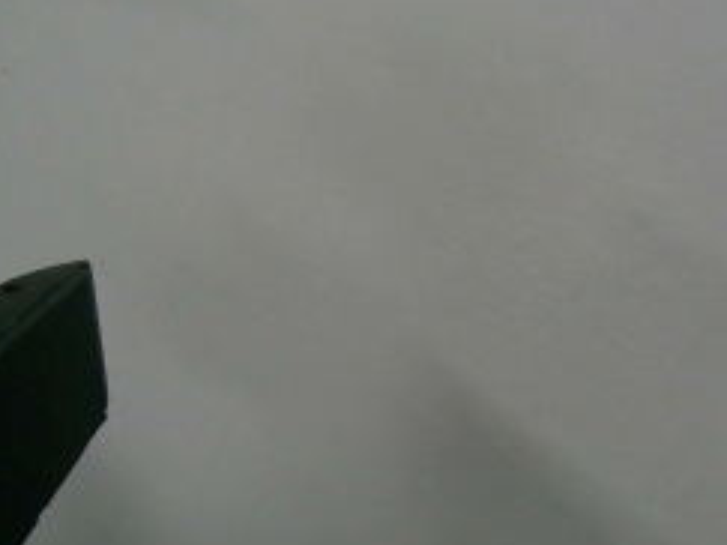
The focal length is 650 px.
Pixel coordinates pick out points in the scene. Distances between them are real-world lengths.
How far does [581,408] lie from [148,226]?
12.0 centimetres

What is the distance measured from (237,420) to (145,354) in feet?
0.10

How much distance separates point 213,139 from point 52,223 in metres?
0.05

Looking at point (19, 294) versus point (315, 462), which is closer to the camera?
point (19, 294)

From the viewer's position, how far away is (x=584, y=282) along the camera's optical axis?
164 millimetres

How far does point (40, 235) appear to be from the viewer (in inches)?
6.83

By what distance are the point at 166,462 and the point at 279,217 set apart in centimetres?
6.7

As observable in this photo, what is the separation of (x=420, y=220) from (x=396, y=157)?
20mm

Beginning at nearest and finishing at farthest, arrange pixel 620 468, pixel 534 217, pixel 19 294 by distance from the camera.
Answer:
1. pixel 19 294
2. pixel 620 468
3. pixel 534 217

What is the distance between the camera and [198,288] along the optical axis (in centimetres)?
16.7

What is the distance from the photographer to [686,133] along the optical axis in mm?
179

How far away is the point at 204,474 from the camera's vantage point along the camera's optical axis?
15.1cm

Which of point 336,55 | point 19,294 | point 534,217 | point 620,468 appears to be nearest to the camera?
point 19,294

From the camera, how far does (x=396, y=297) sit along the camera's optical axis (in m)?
0.16

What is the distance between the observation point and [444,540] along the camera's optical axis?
0.15 m

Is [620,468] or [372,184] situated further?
[372,184]

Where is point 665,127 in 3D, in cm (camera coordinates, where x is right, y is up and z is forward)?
(8.4, 4.0, 17.9)

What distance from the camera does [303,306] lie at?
16.4 centimetres

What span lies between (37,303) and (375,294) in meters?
0.10

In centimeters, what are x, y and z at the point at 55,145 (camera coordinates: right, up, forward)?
(-8.8, 3.6, 18.3)

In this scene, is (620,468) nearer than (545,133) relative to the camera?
Yes

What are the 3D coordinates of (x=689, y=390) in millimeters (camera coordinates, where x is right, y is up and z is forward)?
(77, -28, 155)

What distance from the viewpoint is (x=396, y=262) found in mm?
167
